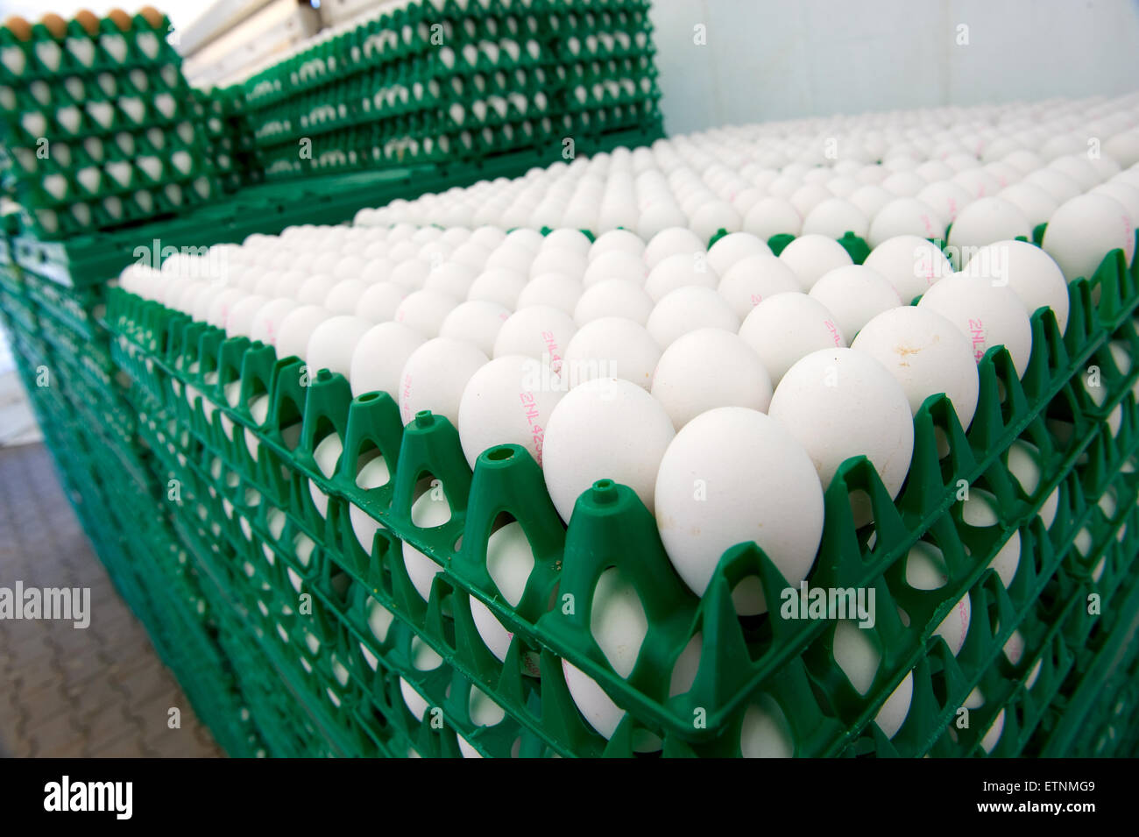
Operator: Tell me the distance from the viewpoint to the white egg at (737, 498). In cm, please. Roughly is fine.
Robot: 22 cm
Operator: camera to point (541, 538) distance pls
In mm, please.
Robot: 256 mm
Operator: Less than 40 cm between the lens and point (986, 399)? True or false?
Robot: true
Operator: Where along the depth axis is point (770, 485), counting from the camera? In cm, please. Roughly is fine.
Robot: 22 cm
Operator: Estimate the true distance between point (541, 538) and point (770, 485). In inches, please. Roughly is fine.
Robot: 3 in
